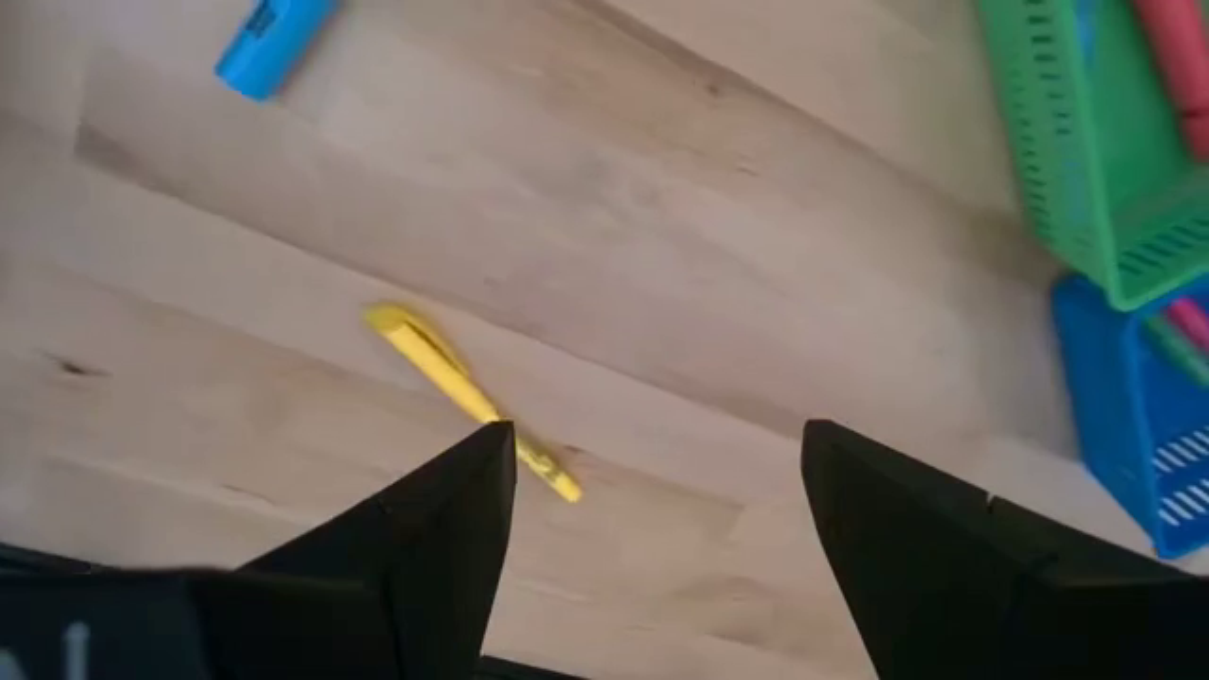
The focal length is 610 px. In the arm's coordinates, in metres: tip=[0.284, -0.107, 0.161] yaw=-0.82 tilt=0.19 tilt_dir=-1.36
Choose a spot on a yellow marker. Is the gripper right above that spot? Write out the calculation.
Yellow marker: pixel (469, 395)
Spot straight below the gripper: (569, 217)
Gap right in the picture: about -0.050 m
Gap up in the picture: about -0.082 m
Picture right, in the arm's axes = (cos(yaw), sin(yaw)) = (cos(-0.82), sin(-0.82)) = (0.682, -0.731)
Picture up, in the arm's axes = (-sin(yaw), cos(yaw)) = (0.731, 0.682)
Move = gap right * picture right + gap up * picture up = -0.050 * (0.682, -0.731) + (-0.082) * (0.731, 0.682) = (-0.094, -0.019) m
Target = tip + move = (0.284, -0.107) + (-0.094, -0.019) = (0.190, -0.126) m
Distance to move = sqrt((-0.094)^2 + (-0.019)^2) = 0.096 m
Lined up (within 0.02 m)? 0.096 >= 0.02, so no
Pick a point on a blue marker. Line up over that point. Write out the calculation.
Blue marker: pixel (274, 44)
Spot straight below the gripper: (569, 217)
Gap right in the picture: about -0.104 m
Gap up in the picture: about 0.069 m
Picture right, in the arm's axes = (cos(yaw), sin(yaw)) = (cos(-0.82), sin(-0.82)) = (0.682, -0.731)
Picture up, in the arm's axes = (-sin(yaw), cos(yaw)) = (0.731, 0.682)
Move = gap right * picture right + gap up * picture up = -0.104 * (0.682, -0.731) + 0.069 * (0.731, 0.682) = (-0.020, 0.123) m
Target = tip + move = (0.284, -0.107) + (-0.020, 0.123) = (0.264, 0.016) m
Distance to move = sqrt((-0.020)^2 + 0.123^2) = 0.125 m
Lined up already (within 0.02 m)? 0.125 >= 0.02, so no
